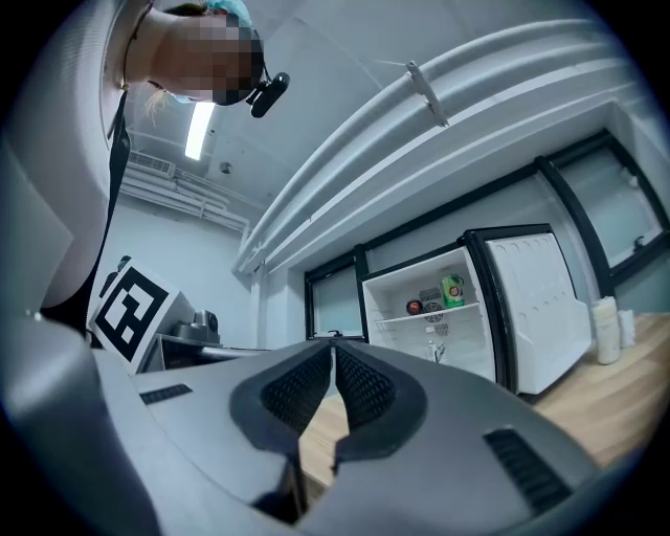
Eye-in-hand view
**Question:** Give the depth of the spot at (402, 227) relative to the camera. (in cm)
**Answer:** approximately 125.4 cm

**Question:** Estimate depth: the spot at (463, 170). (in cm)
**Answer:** approximately 71.5 cm

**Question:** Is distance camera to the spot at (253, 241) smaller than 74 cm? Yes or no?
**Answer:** no

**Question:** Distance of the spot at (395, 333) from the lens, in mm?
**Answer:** approximately 630 mm

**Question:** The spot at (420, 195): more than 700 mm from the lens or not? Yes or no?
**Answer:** yes

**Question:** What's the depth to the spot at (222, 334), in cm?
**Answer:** approximately 182.4 cm

